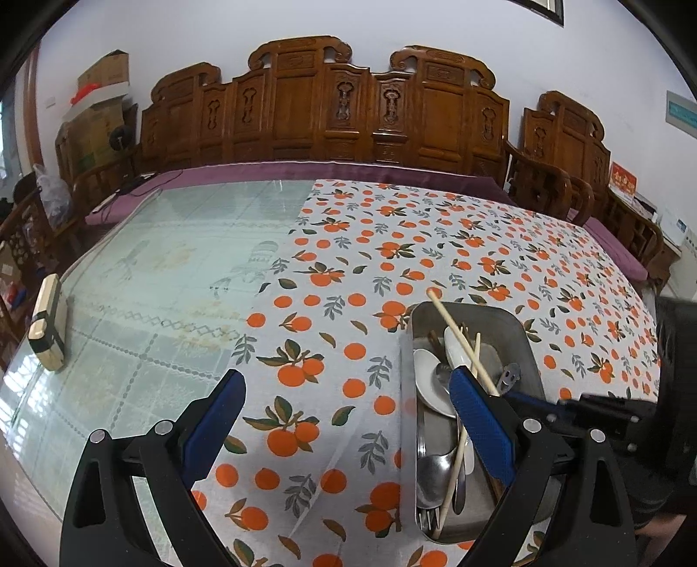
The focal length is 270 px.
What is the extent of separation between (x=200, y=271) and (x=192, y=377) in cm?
18.8

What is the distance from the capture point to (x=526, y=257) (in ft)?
1.39

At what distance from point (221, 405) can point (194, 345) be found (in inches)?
8.72

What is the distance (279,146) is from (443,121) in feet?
2.64

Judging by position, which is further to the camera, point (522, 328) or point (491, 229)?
point (491, 229)

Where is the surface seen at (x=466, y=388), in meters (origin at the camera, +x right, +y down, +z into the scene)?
(0.048, 0.037, 0.097)

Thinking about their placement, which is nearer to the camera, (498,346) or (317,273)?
(498,346)

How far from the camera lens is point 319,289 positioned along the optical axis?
1.101 ft

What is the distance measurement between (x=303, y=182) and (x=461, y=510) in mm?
678

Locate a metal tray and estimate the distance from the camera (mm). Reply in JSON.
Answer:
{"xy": [521, 332], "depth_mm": 228}

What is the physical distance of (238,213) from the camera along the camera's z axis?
49.8 cm

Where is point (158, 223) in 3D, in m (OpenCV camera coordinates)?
(-0.431, -0.166, 0.483)

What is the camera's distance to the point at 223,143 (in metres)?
1.14

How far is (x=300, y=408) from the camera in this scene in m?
0.22

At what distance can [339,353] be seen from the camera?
0.27 metres

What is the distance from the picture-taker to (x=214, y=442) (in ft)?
0.25

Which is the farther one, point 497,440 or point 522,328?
point 522,328

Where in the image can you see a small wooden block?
(46,322)

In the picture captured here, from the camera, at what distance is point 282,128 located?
1094 mm
